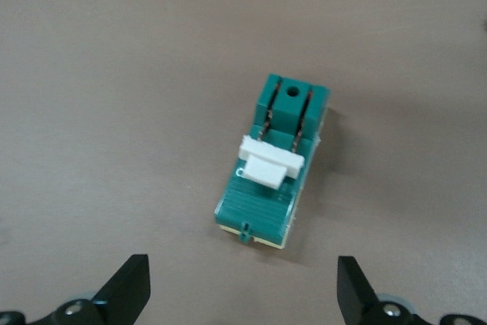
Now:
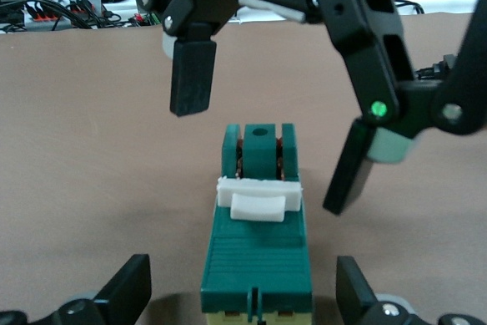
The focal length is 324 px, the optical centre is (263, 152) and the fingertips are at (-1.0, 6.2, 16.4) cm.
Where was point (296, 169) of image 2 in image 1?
[311, 136]
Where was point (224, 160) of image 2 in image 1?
[256, 114]
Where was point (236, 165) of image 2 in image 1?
[266, 117]
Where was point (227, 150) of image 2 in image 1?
[259, 106]
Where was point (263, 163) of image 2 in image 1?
[287, 120]
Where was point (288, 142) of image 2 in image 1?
[311, 110]
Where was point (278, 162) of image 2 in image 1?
[300, 121]
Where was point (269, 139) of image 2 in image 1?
[297, 103]
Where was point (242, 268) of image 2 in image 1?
[243, 206]
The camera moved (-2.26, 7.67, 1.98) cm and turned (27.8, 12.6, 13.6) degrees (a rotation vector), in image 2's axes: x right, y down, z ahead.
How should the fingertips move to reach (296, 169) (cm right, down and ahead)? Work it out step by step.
In image 1: (311, 136)
Lens distortion: small
With the camera's turn undone = (311, 136) rotated by (-27.8, -12.6, -13.6) degrees = (254, 298)
Shift in y = 298 − 169 = 129 px
Pixels from centre = 298 − 152 = 146 px
Depth = (focal length × move down − pixels from centre × move ahead) ÷ shift = (324 × 7.67 − 146 × 1.98) ÷ 129 = (2485.08 − 289.08) ÷ 129 = 2196 ÷ 129 = 17.0 cm
Right of the camera = (x − centre x) × depth ÷ focal length = (296 − 263) × 17.0 ÷ 324 = 1.7 cm
Down from the camera = (y − centre y) × depth ÷ focal length = (169 − 152) × 17.0 ÷ 324 = 0.9 cm
From the fingertips = (right, down, depth) − fingertips = (1.7, 0.9, 17.0) − (-1.0, 6.2, 16.4) = (2.7, -5.3, 0.6) cm
Would the fingertips close on that exact spot? no
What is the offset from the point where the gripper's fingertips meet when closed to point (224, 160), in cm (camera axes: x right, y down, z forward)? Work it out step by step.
In image 1: (256, 114)
Lens distortion: small
With the camera's turn undone = (256, 114) rotated by (-27.8, -12.6, -13.6) degrees = (190, 290)
Shift in y = 290 − 160 = 130 px
Pixels from centre = 290 − 152 = 138 px
Depth = (focal length × move down − pixels from centre × move ahead) ÷ shift = (324 × 7.67 − 138 × 1.98) ÷ 130 = (2485.08 − 273.24) ÷ 130 = 2211.84 ÷ 130 = 17.0 cm
Right of the camera = (x − centre x) × depth ÷ focal length = (224 − 263) × 17.0 ÷ 324 = -2.0 cm
Down from the camera = (y − centre y) × depth ÷ focal length = (160 − 152) × 17.0 ÷ 324 = 0.4 cm
From the fingertips = (right, down, depth) − fingertips = (-2.0, 0.4, 17.0) − (-1.0, 6.2, 16.4) = (-1.0, -5.8, 0.6) cm
Would the fingertips close on that exact spot? no
